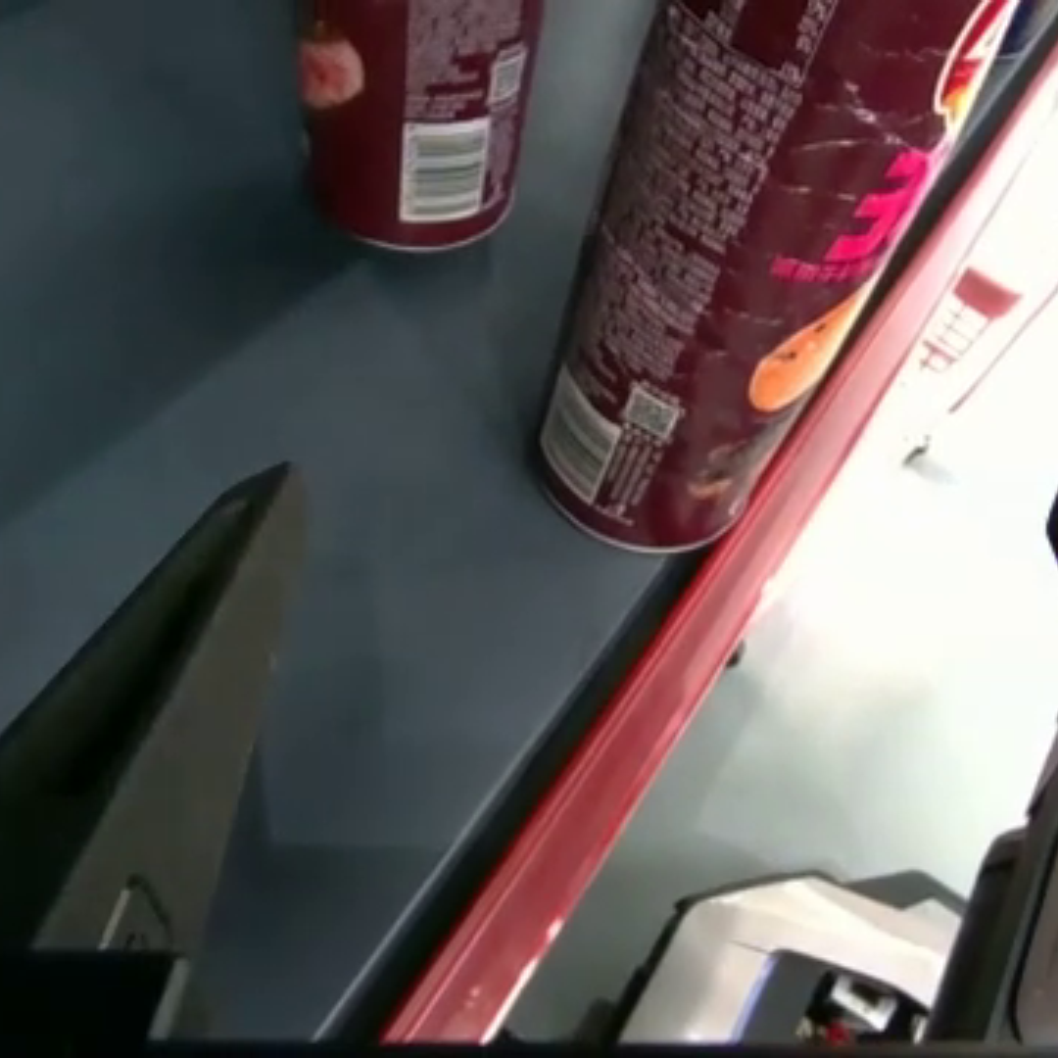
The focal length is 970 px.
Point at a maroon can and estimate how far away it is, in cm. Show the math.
Position in the image: (415, 63)
Edge pixels: (310, 124), (521, 124)
Apparent size = 521 - 310 = 211 px
Physical size ≈ 5.9 cm
Depth = focal length · physical size / apparent size = 970 · 5.9 / 211 = 27.1 cm
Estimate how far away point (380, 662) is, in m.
0.231
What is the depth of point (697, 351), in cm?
20.8
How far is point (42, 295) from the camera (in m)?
0.262
